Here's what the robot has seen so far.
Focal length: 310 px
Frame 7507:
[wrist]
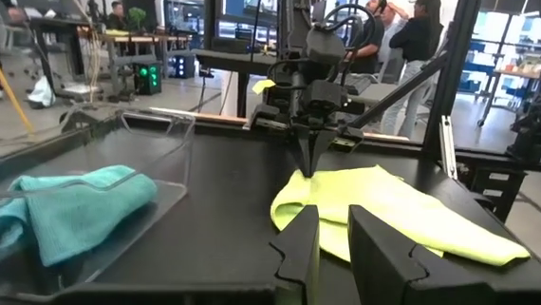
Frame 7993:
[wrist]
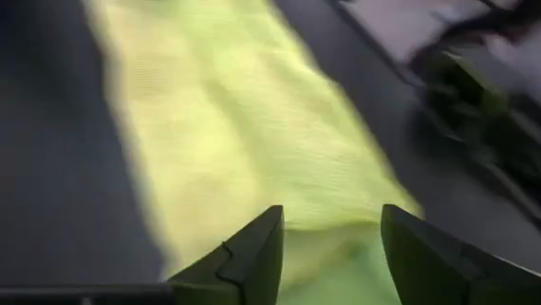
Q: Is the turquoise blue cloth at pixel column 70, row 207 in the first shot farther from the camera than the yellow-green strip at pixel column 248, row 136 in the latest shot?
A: Yes.
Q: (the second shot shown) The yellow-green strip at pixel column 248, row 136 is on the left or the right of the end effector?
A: left
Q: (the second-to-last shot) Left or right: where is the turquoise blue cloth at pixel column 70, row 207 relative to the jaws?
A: left
